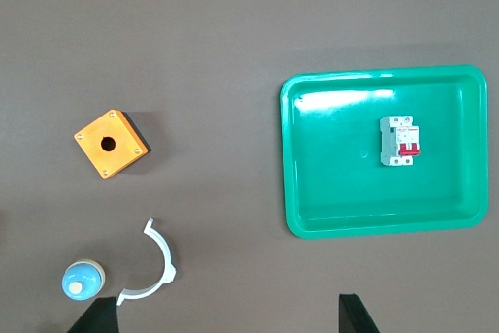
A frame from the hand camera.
Query: Would someone be mistaken to describe the green tray at (342, 193) as smaller than the breaker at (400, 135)?
Result: yes
Query: Would the green tray at (342, 193) be cut away before the middle if you cropped the photo bit by bit from its left side?
Result: no
Query: If you moved each item into the custom-cut foam slot meant for the other, which would drop in easily, the breaker or the green tray at (342, 193)?
Result: the breaker
Query: To set a cup down as far from the breaker as possible, which side of the image should it go on, left or right?
Result: left
Query: If the image is split into two equal columns numbered 0 and 1 from the left, which holds the breaker, column 1 or column 0?
Result: column 1
